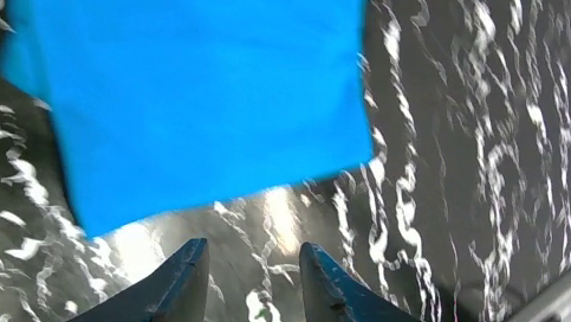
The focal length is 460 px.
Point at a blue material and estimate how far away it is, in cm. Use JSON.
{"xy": [188, 38], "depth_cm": 28.2}
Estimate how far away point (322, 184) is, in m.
0.380
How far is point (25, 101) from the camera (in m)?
0.260
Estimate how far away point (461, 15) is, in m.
0.429
